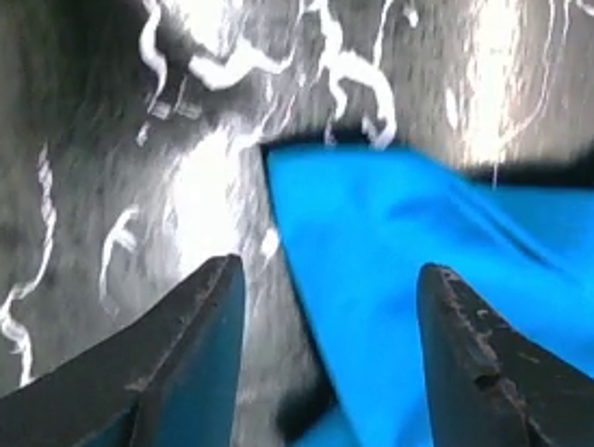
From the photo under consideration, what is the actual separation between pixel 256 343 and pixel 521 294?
73mm

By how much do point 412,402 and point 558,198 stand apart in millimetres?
68

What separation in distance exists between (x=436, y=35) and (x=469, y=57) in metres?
0.012

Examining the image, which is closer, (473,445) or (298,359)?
(473,445)

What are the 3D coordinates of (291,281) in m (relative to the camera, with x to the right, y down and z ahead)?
(-0.001, 0.015, 0.228)

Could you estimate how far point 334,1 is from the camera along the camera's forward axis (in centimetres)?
20.2

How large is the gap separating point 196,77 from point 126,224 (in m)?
0.040

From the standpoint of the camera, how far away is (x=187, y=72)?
0.198 metres

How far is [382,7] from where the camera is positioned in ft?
0.676

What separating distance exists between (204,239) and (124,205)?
2.2 centimetres

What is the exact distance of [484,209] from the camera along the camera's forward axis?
220mm

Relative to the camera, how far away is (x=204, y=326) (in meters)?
0.111

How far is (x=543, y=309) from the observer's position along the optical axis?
0.228 meters

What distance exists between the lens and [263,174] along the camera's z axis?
21.4 cm

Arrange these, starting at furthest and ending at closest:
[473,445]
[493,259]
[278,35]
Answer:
[493,259] > [278,35] > [473,445]

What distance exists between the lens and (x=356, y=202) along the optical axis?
0.216 metres

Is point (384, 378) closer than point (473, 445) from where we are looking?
No

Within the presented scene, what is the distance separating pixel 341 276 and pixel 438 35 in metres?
0.067

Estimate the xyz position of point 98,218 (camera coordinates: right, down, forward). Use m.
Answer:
(-0.047, -0.001, 0.205)

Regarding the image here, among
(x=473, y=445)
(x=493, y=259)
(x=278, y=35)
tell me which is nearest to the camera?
(x=473, y=445)

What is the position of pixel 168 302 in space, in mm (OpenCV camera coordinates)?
(-18, 11, 123)

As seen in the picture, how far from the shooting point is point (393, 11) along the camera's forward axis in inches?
8.17
